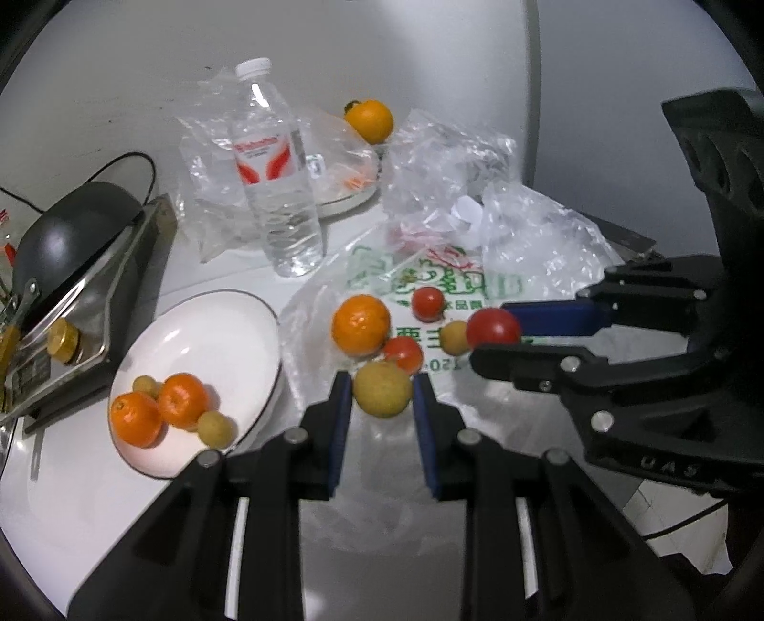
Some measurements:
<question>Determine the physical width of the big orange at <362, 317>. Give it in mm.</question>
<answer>Around 40 mm</answer>
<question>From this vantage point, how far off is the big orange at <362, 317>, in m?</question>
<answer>Around 0.197 m</answer>
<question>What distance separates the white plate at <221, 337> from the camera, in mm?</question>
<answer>Around 236 mm</answer>
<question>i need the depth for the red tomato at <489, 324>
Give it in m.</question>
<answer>Around 0.128 m</answer>
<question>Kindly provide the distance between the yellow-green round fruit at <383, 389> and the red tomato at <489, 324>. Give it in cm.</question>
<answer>Around 5.7 cm</answer>
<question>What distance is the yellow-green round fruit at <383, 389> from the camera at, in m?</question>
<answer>Around 0.111 m</answer>
